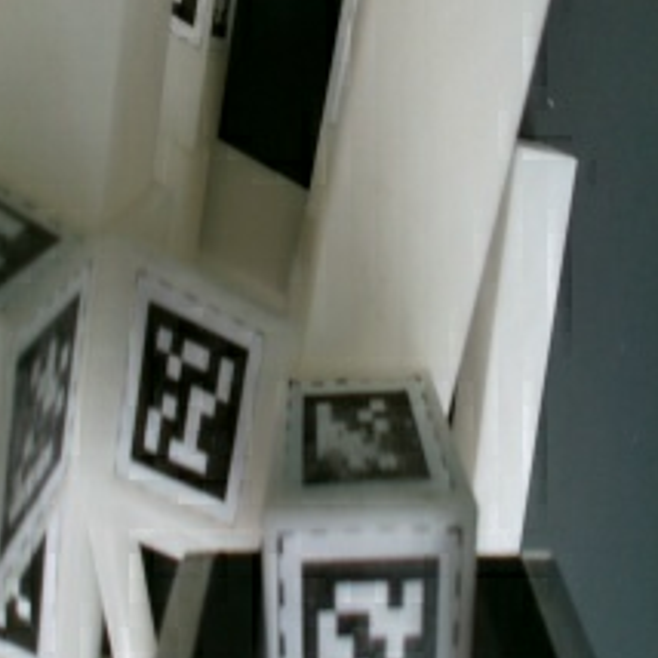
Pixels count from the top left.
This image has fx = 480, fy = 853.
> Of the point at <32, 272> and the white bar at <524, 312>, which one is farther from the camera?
The white bar at <524, 312> lies farther out.
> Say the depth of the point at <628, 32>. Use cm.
Depth: 18.2 cm.
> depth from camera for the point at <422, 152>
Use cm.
Maybe 9.1 cm.
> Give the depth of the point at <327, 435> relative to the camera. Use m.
0.076 m from the camera.
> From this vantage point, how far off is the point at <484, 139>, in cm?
9.0 cm or so.
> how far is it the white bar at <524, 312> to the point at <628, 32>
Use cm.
About 7.6 cm.
